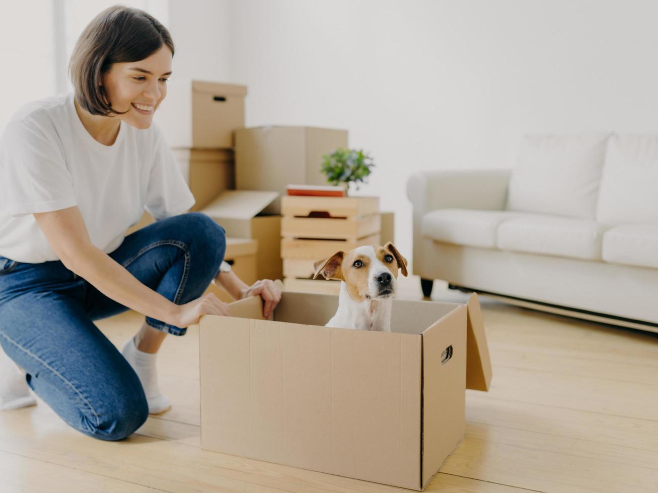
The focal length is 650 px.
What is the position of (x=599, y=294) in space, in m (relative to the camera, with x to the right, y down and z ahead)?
(1.02, 0.18, 2.48)

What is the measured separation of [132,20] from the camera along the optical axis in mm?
1383

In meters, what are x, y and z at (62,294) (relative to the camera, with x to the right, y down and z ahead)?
(-0.64, 0.12, 1.56)

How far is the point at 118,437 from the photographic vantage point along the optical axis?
4.84ft

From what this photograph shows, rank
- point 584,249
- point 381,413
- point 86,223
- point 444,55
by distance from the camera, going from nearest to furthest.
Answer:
point 381,413
point 86,223
point 584,249
point 444,55

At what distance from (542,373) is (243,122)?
2.37m

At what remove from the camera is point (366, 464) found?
4.21 feet

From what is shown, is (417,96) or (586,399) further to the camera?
(417,96)

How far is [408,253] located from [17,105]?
8.40ft

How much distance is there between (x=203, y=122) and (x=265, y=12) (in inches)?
67.4

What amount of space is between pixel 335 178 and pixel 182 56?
1.95 m

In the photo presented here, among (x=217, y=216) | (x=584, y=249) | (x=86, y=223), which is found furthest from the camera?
(x=217, y=216)

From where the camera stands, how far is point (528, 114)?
12.7ft

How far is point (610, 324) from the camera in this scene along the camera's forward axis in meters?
2.68

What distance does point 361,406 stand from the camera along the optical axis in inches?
49.7

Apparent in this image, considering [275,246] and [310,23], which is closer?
[275,246]

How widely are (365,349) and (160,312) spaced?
46 cm

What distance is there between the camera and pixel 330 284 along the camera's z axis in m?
3.30

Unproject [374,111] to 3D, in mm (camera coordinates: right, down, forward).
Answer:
(309, -923, 4465)

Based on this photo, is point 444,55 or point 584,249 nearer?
point 584,249

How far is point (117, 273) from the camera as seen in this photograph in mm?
1398

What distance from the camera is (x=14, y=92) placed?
3.49m

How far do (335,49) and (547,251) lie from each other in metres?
2.56
